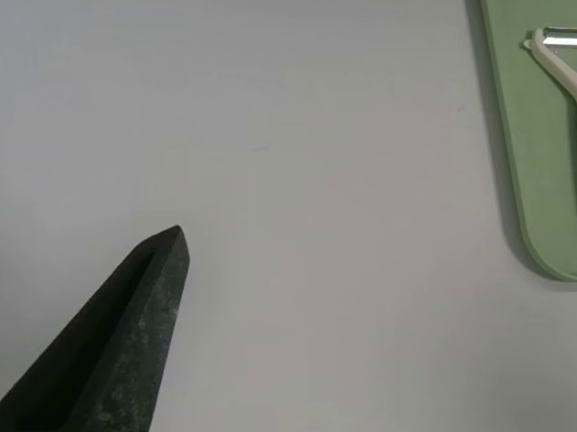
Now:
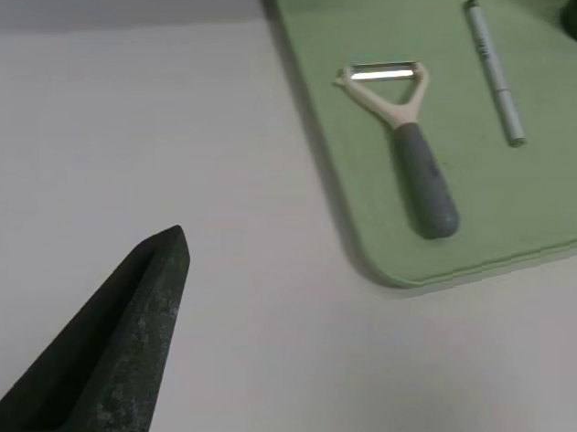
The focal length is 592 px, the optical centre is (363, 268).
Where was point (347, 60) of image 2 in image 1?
[539, 21]
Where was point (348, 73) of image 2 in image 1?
[539, 36]
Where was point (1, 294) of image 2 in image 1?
[165, 221]
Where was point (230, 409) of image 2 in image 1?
[364, 375]
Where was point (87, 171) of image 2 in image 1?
[259, 109]
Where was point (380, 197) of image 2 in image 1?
[552, 179]
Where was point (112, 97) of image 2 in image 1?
[292, 35]
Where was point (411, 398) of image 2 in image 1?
[549, 401]
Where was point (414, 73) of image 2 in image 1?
out of view
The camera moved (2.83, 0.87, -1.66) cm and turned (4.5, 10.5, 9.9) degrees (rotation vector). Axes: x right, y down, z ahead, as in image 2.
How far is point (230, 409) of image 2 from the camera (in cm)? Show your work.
Match in image 1: (364, 375)
Lens distortion: small
With the camera's turn undone = (364, 375) rotated by (-4.5, -10.5, -9.9) degrees = (277, 433)
Shift in x = 277 - 230 = 47 px
Pixels from centre = 277 - 363 = -86 px
Depth = (focal length * move right - pixels from centre * move ahead) / shift = (592 * 2.83 - (-86) * (-1.66)) / 47 = (1675.36 - 142.76) / 47 = 1532.6 / 47 = 32.6 cm
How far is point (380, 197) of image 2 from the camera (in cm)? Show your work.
Match in image 1: (552, 179)
Lens distortion: small
With the camera's turn undone = (552, 179) rotated by (-4.5, -10.5, -9.9) degrees = (424, 208)
Shift in x = 424 - 380 = 44 px
Pixels from centre = 424 - 363 = 61 px
Depth = (focal length * move right - pixels from centre * move ahead) / shift = (592 * 2.83 - 61 * (-1.66)) / 44 = (1675.36 - (-101.26)) / 44 = 1776.62 / 44 = 40.4 cm
